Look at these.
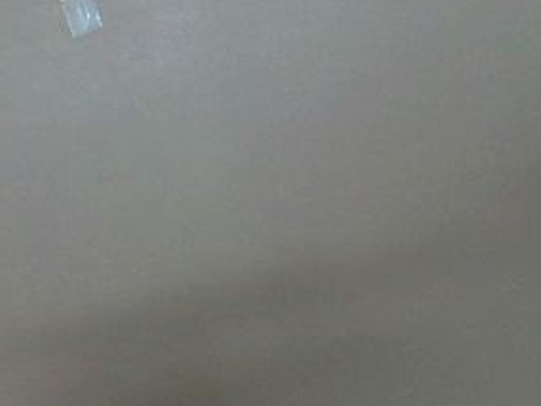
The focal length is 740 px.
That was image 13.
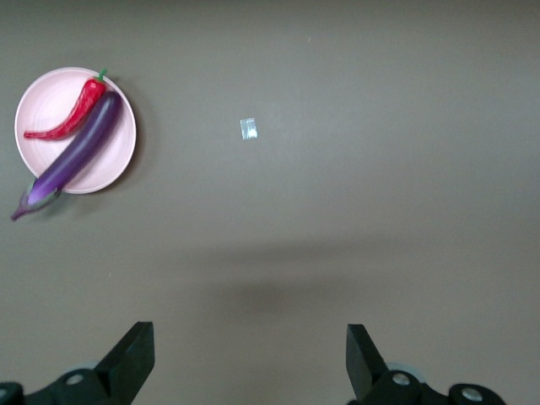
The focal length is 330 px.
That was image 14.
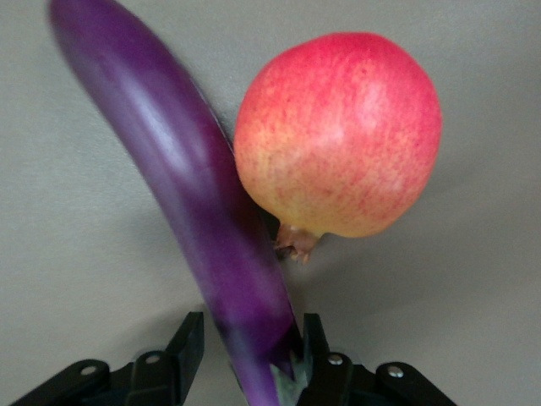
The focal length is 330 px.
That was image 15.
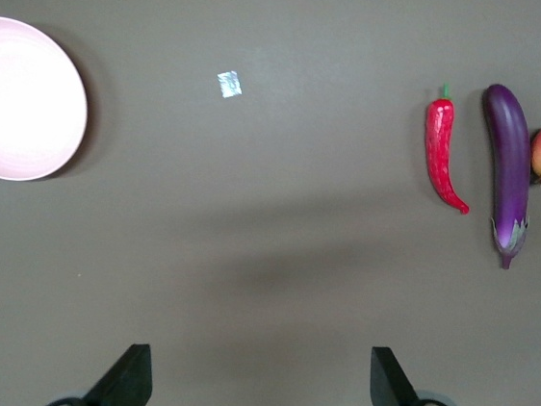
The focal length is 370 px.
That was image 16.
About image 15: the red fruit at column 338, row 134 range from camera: 10 centimetres.
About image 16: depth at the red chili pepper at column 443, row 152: 47 centimetres.
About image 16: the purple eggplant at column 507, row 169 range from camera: 47 centimetres.
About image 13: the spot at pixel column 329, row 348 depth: 57 centimetres.
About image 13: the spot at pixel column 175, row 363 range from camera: 56 centimetres.
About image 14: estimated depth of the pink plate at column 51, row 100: 54 centimetres.
